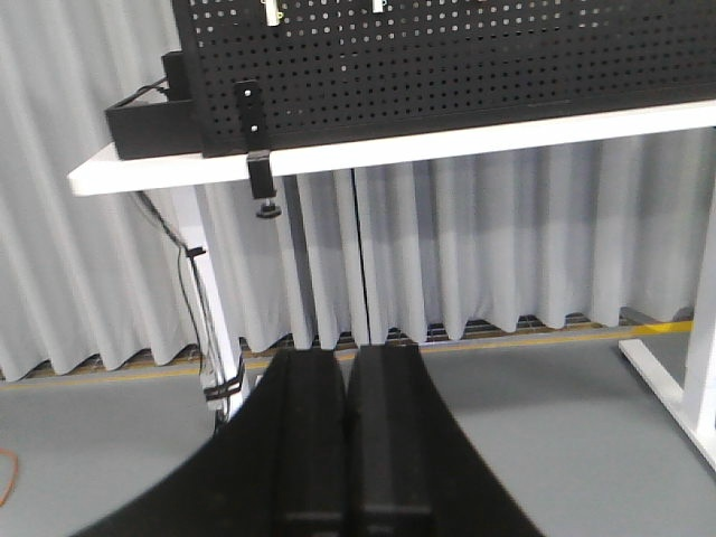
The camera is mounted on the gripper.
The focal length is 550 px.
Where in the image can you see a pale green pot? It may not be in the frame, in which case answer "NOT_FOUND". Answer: NOT_FOUND
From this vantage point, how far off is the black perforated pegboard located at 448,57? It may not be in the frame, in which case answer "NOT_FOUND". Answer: Its depth is about 0.71 m.
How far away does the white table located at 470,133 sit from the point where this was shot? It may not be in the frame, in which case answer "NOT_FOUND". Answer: 0.74 m.
